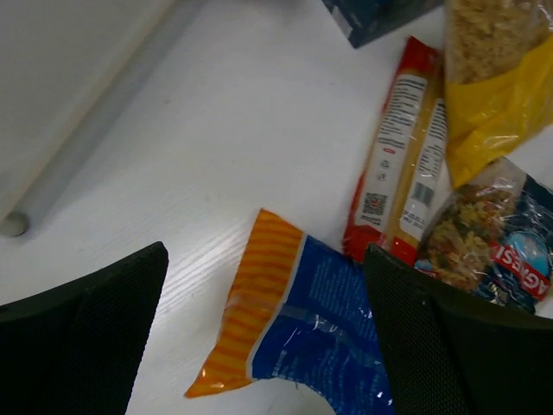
**Picture the camera frozen in place: which way must the yellow bag near (499, 39) move to reach the horizontal centre of the image?**
left

**Taking the yellow bag near (499, 39) as the reference point, is the dark blue box near (364, 21) to the right or to the left in the picture?**
left

**Does the gripper undershoot the dark blue box near (364, 21) with its fingertips when it advances 77 centimeters in its pointing direction? Write 1 for yes and 0 for no.**
0

